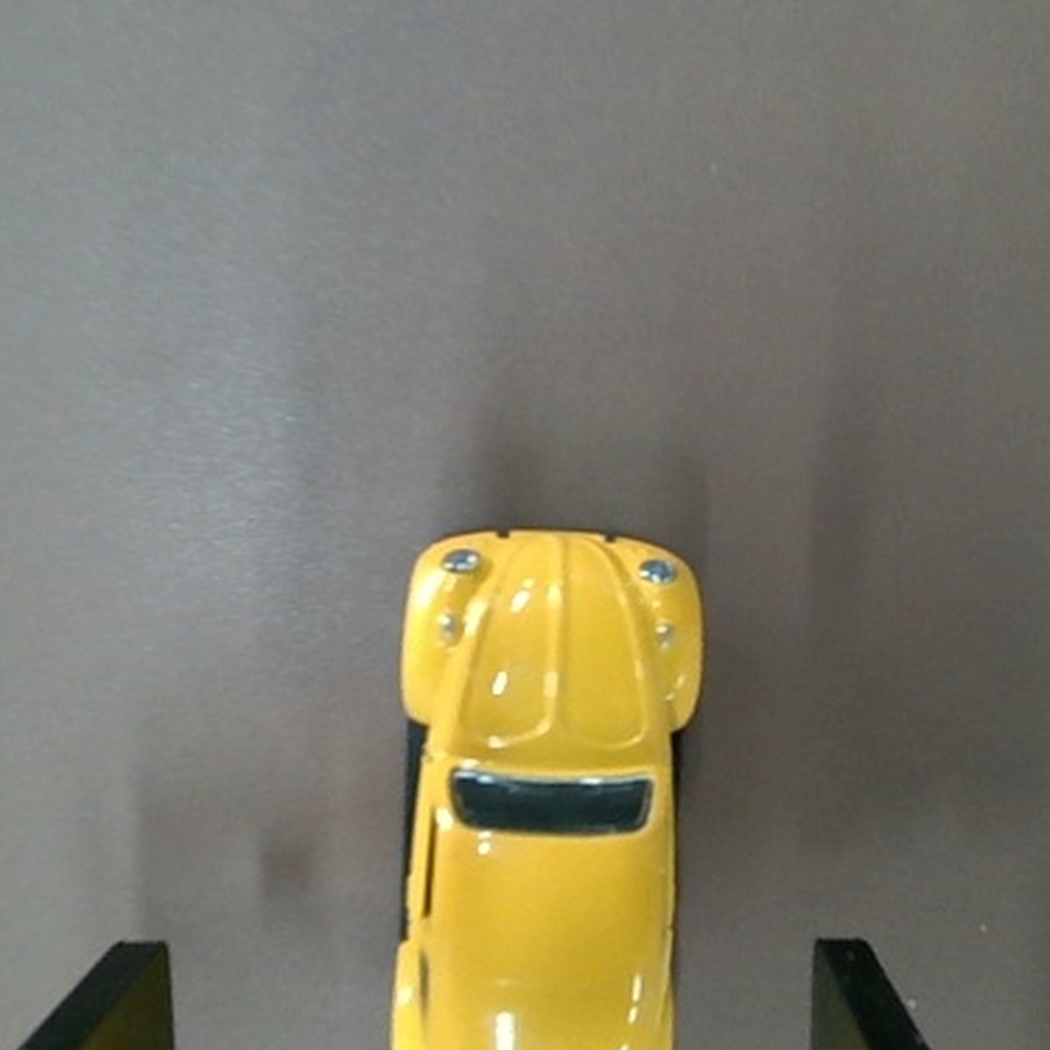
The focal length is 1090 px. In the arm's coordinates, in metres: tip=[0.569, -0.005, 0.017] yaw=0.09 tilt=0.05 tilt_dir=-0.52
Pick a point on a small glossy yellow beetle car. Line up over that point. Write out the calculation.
Small glossy yellow beetle car: at (541, 861)
Spot straight below the gripper: (494, 960)
Gap right in the picture ~ 0.008 m
Gap up in the picture ~ 0.018 m
Picture right, in the arm's axes = (cos(yaw), sin(yaw)) = (cos(0.09), sin(0.09)) = (0.996, 0.090)
Picture up, in the arm's axes = (-sin(yaw), cos(yaw)) = (-0.090, 0.996)
Move = gap right * picture right + gap up * picture up = 0.008 * (0.996, 0.090) + 0.018 * (-0.090, 0.996) = (0.006, 0.019) m
Goal = tip + move = (0.569, -0.005) + (0.006, 0.019) = (0.575, 0.014) m
Distance to move = sqrt(0.006**2 + 0.019**2) = 0.01992 m
Lined up before moving (within 0.02 m)? 0.01992 < 0.02, so yes
